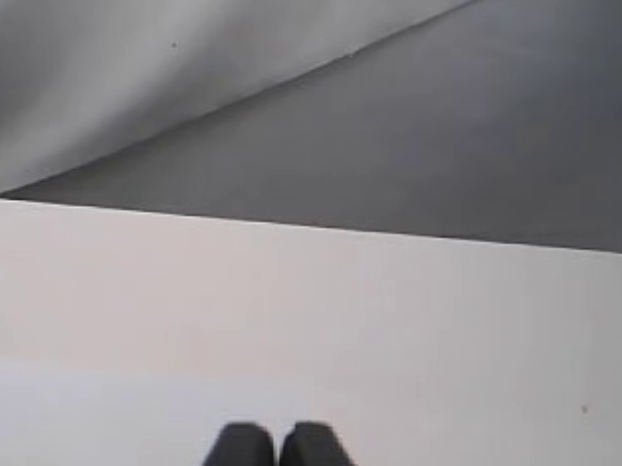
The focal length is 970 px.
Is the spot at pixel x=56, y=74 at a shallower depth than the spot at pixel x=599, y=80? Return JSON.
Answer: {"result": false}
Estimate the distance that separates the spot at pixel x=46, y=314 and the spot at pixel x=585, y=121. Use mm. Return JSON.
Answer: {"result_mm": 515}
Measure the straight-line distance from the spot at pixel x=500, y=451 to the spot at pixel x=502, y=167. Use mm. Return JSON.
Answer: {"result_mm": 498}
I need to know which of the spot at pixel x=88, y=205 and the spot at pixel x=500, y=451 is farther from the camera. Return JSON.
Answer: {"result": "spot at pixel x=88, y=205"}
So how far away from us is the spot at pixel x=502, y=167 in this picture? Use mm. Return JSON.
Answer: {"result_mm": 921}
